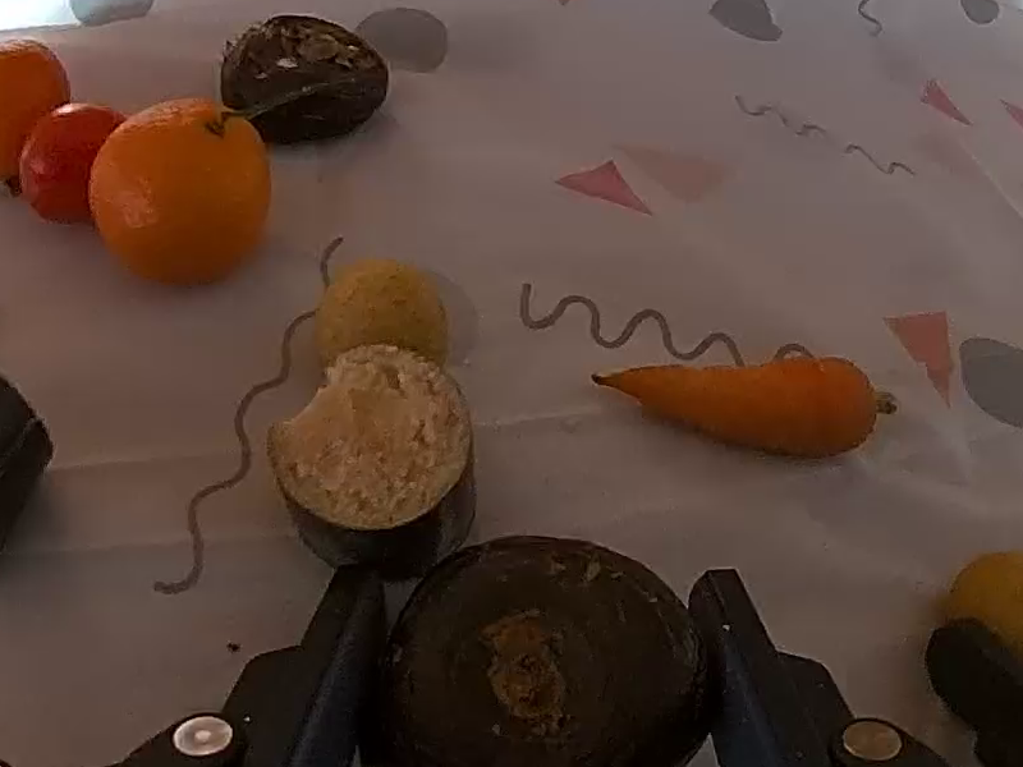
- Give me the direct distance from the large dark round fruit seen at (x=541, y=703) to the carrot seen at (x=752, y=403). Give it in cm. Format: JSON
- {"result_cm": 8}
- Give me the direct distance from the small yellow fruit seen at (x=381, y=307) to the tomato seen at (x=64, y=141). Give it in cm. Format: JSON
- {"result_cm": 9}
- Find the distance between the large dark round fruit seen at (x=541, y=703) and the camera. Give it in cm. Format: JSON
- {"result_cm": 10}
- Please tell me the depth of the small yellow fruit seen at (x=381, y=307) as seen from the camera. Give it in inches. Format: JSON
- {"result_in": 6}
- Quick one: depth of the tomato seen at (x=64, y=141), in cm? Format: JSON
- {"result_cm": 15}
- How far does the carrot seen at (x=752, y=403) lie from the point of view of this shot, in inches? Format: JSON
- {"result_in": 6}
